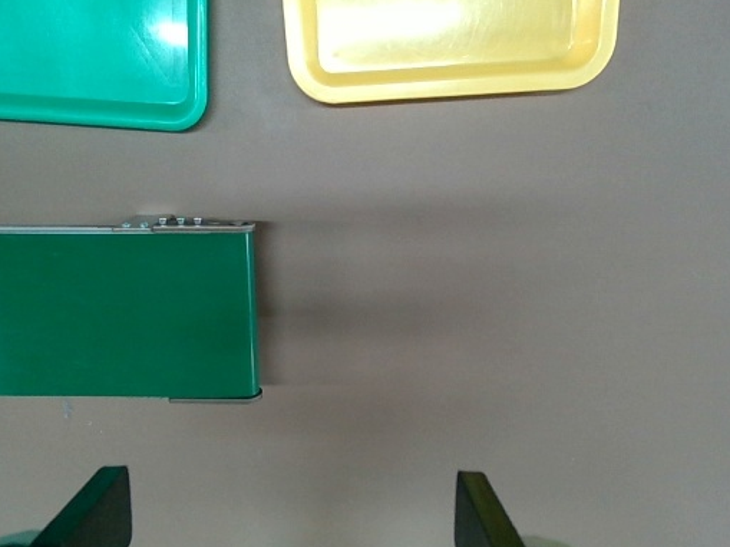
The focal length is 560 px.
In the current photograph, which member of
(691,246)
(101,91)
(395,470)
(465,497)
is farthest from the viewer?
(395,470)

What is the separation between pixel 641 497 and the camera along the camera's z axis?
24.08 inches

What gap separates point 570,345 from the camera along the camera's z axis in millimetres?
556

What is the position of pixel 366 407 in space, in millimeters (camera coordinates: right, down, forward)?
(1, 137, 568)

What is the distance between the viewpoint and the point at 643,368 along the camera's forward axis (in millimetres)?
566

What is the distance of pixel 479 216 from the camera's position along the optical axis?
1.696ft

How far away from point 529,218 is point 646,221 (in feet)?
0.354

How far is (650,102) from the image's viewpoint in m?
0.494

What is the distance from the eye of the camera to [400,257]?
1.723ft

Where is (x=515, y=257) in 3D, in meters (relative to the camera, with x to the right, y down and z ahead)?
(0.141, -0.015, 0.529)

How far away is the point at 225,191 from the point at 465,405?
1.046ft

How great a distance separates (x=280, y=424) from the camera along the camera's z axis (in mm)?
571

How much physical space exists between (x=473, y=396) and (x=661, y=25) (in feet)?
1.220

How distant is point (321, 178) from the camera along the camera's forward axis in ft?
1.647

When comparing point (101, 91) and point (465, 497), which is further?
point (101, 91)

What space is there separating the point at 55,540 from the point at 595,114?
1.662 feet

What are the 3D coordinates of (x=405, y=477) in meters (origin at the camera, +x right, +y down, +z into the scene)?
(0.043, 0.219, 0.594)

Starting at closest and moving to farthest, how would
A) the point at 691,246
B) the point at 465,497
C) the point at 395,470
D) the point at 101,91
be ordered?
the point at 465,497, the point at 101,91, the point at 691,246, the point at 395,470

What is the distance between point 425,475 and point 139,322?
0.337 metres

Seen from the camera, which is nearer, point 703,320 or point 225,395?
point 225,395

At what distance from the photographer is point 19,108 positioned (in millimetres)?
457

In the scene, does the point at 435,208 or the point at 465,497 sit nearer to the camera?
the point at 465,497

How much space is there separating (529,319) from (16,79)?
0.517 metres
